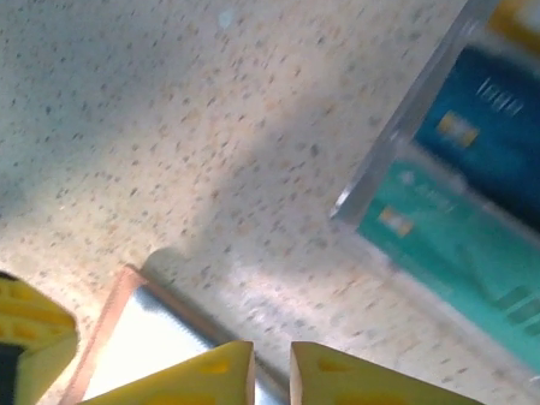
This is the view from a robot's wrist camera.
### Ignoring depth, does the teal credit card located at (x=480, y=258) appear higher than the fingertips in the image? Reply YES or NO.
YES.

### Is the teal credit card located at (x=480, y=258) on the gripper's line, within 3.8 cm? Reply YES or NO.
NO.

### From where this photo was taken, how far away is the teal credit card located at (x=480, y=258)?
Around 13.9 cm.

